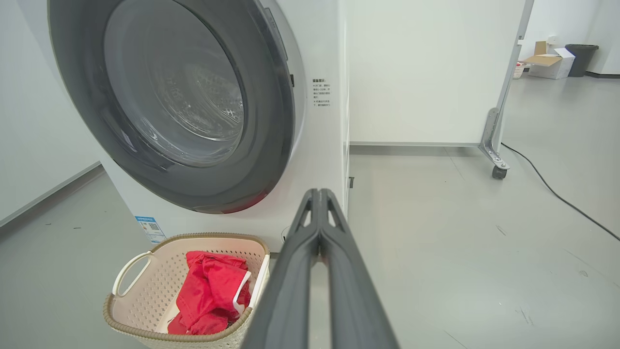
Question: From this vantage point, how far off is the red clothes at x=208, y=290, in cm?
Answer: 42.1 cm

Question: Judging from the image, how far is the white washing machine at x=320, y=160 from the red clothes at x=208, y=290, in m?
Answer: 0.309 m

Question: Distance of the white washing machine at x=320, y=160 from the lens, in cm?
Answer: 45.1 cm

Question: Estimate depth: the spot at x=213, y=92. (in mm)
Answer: 446 mm

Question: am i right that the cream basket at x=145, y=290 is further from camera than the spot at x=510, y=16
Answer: No

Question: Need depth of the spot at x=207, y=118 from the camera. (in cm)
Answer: 47.8 cm

